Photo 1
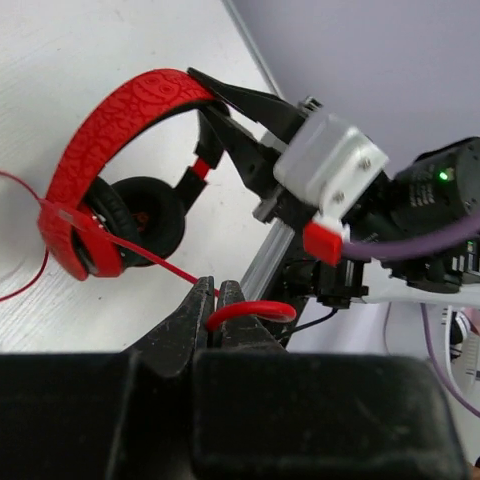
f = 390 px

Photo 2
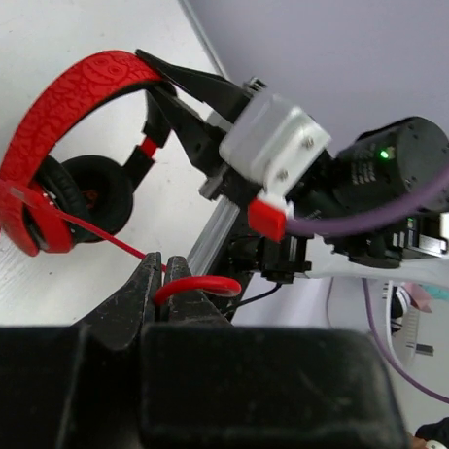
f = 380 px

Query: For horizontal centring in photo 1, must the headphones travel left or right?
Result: Right
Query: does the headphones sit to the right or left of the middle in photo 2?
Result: Left
